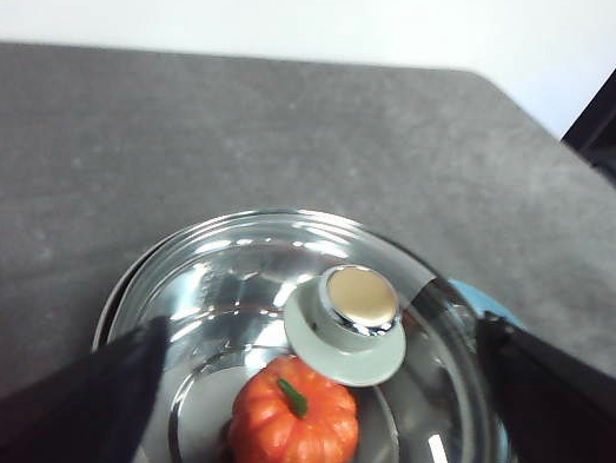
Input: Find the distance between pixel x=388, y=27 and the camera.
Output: 92.1 centimeters
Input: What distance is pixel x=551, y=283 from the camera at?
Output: 67.8 centimeters
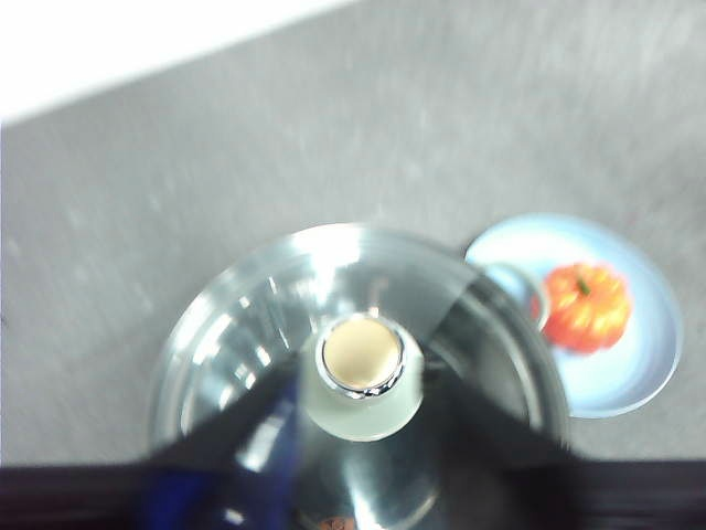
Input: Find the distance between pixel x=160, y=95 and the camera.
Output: 63.9 centimeters
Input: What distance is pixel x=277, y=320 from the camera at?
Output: 36.8 centimeters
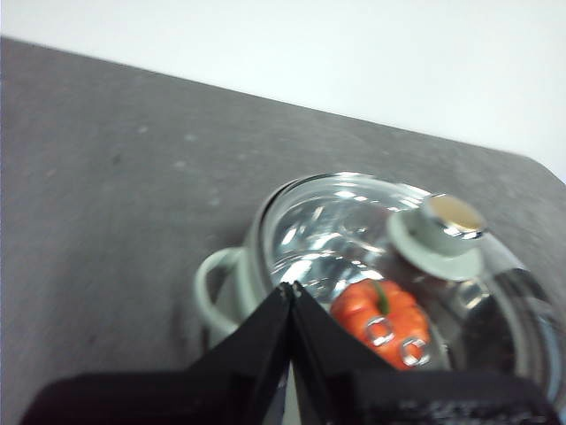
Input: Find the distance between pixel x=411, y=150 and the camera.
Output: 81.9 centimeters
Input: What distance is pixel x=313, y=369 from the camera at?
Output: 8.3 centimeters
